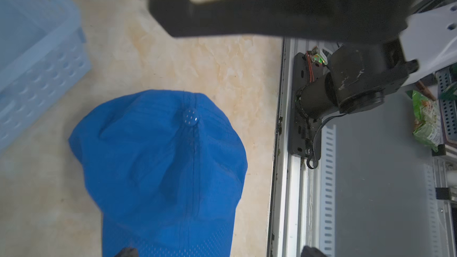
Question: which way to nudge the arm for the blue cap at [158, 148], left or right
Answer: left

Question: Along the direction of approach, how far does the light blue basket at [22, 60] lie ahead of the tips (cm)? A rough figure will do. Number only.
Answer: 9

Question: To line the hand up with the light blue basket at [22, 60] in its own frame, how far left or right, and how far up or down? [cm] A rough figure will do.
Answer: 15 left; 9 up

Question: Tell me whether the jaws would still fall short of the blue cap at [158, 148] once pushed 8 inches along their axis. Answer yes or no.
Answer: no

